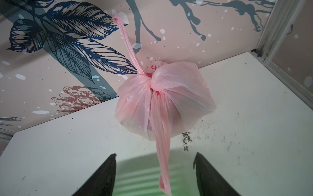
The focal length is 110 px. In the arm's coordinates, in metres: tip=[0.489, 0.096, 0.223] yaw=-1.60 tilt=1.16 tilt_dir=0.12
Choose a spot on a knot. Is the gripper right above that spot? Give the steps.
Knot: pixel (151, 85)
Spot straight below the gripper: (184, 176)
Offset right in the picture ≈ -0.034 m
Offset up in the picture ≈ 0.158 m
Picture right, in the arm's axes = (cos(yaw), sin(yaw)) = (cos(-1.60), sin(-1.60)) = (-0.029, -1.000)
Picture up, in the arm's axes = (-sin(yaw), cos(yaw)) = (1.000, -0.029)
Move = offset right × picture right + offset up × picture up = -0.034 × (-0.029, -1.000) + 0.158 × (1.000, -0.029) = (0.159, 0.029) m
New position = tip + move = (0.489, 0.096) + (0.159, 0.029) = (0.648, 0.125) m
Length of the move = √(0.159² + 0.029²) = 0.162 m
Lined up (within 0.02 m)? 0.162 ≥ 0.02, so no
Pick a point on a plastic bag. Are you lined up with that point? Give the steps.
Plastic bag: pixel (177, 101)
Spot straight below the gripper: (184, 176)
Offset right in the picture ≈ 0.018 m, ignoring height (the point only appears left of the landing spot because of the viewpoint)
Offset up in the picture ≈ 0.129 m
Picture right, in the arm's axes = (cos(yaw), sin(yaw)) = (cos(-1.60), sin(-1.60)) = (-0.029, -1.000)
Picture up, in the arm's axes = (-sin(yaw), cos(yaw)) = (1.000, -0.029)
Move = offset right × picture right + offset up × picture up = 0.018 × (-0.029, -1.000) + 0.129 × (1.000, -0.029) = (0.128, -0.022) m
New position = tip + move = (0.489, 0.096) + (0.128, -0.022) = (0.617, 0.074) m
Length of the move = √(0.128² + (-0.022)²) = 0.130 m
Lined up (within 0.02 m)? 0.130 ≥ 0.02, so no
